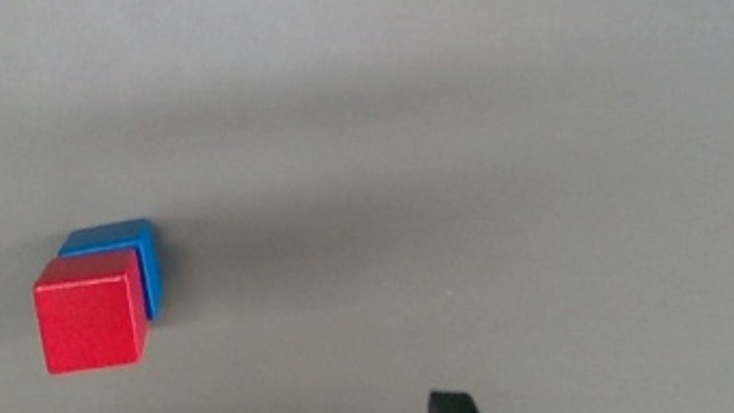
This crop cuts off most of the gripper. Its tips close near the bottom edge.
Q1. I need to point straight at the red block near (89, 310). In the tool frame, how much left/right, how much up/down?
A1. Aligning the claw with the red block near (89, 310) in the tool frame takes 6.6 cm left and 7.5 cm down.

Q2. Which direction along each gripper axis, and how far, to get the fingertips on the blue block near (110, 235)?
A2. The gripper should go 6.5 cm left, 5.5 cm down and 32.4 cm forward.

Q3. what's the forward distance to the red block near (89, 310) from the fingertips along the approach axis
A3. Looks like 25.3 cm.

